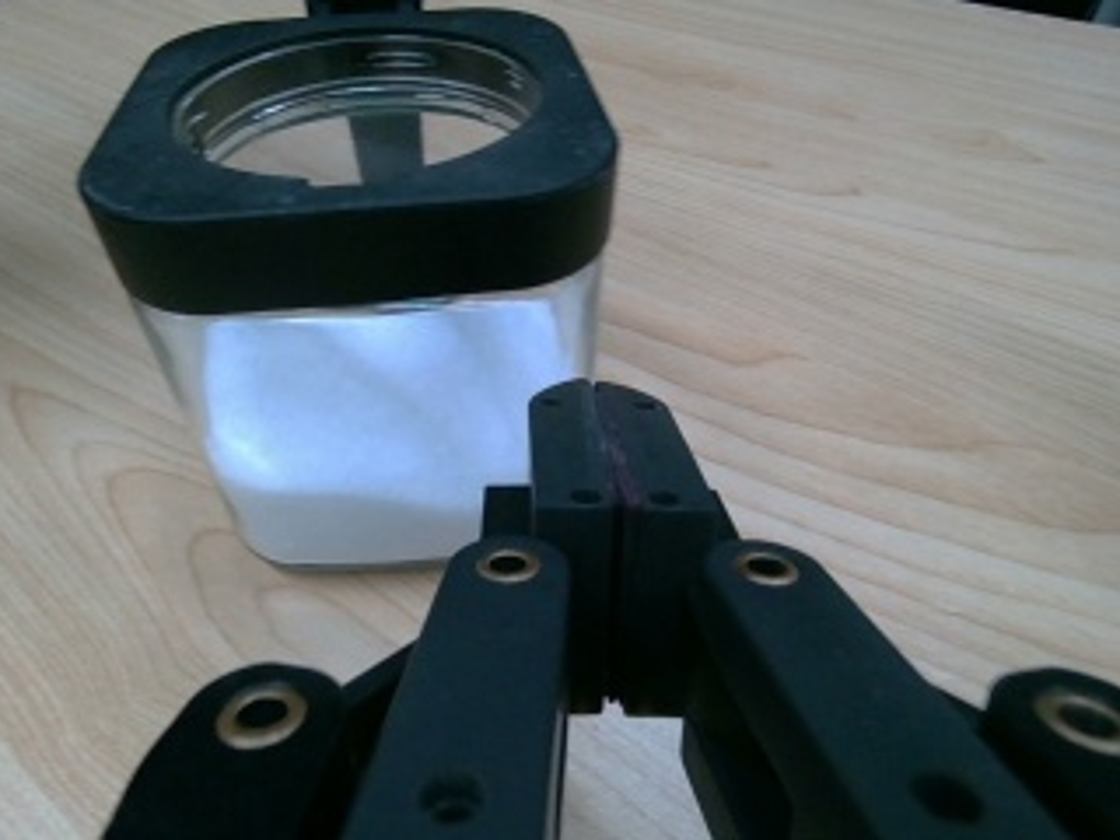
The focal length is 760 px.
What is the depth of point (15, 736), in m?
0.128
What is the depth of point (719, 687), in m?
0.072
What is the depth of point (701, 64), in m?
0.340
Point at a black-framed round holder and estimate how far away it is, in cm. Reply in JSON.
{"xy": [299, 285], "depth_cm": 9.9}
